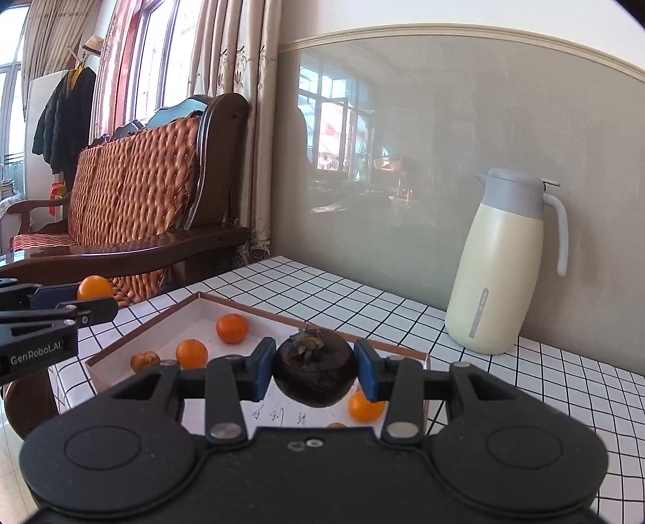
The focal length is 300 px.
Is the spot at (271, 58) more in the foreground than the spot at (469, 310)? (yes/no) No
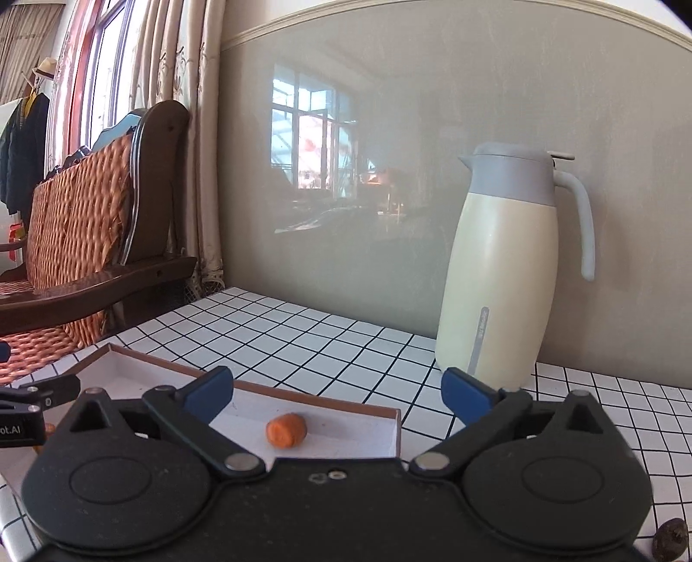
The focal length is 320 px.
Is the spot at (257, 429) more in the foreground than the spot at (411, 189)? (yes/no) Yes
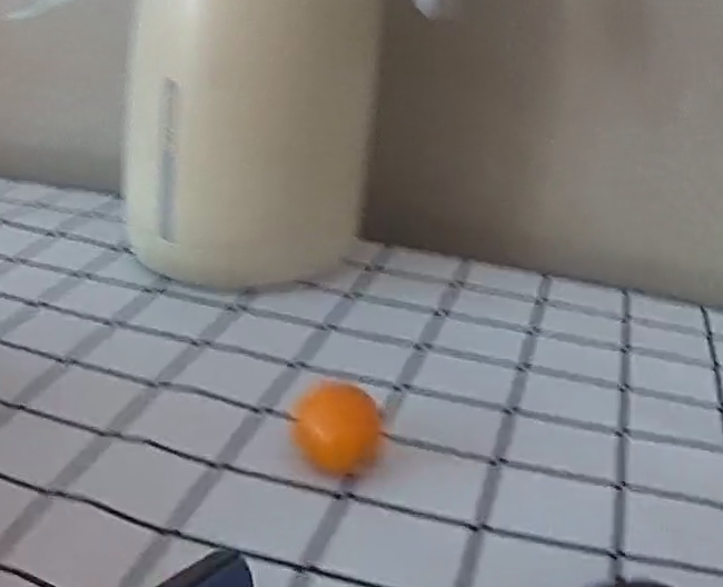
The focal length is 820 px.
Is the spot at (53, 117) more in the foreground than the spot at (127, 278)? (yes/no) No
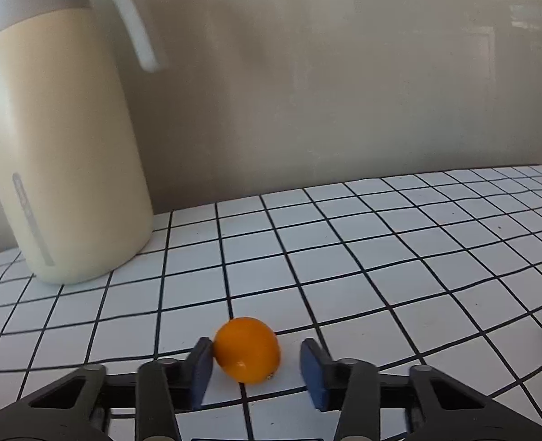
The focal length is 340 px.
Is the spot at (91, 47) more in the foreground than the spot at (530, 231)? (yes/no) Yes
